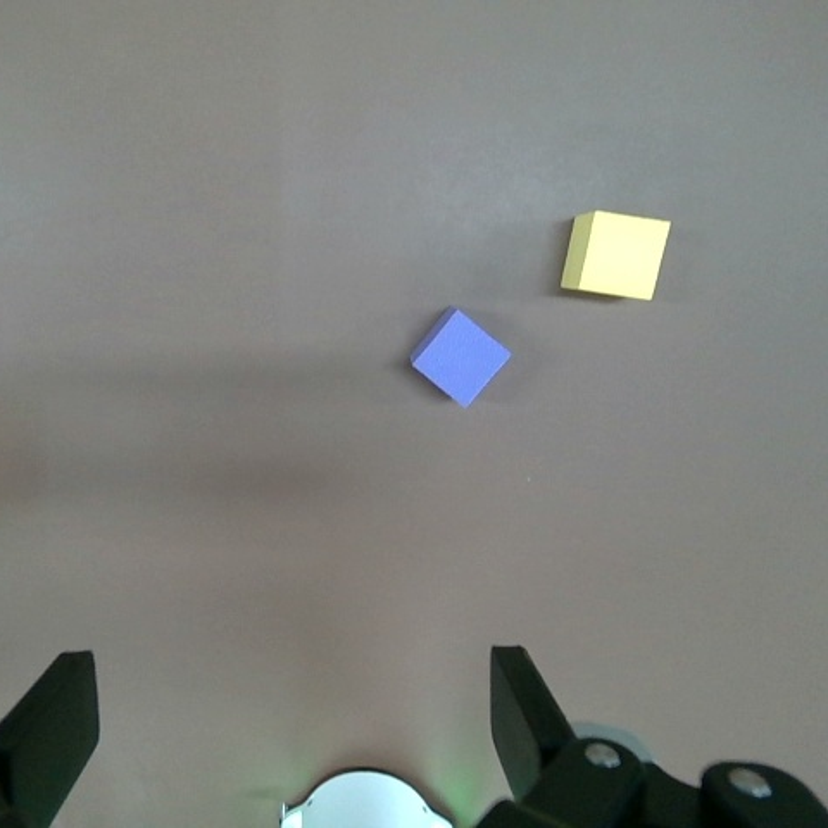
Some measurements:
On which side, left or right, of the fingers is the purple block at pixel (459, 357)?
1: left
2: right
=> 2
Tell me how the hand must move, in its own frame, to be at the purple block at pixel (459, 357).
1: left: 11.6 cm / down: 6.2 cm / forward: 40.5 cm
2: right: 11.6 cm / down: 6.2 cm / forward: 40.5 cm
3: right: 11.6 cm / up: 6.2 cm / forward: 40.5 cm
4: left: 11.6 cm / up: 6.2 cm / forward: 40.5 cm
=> 3
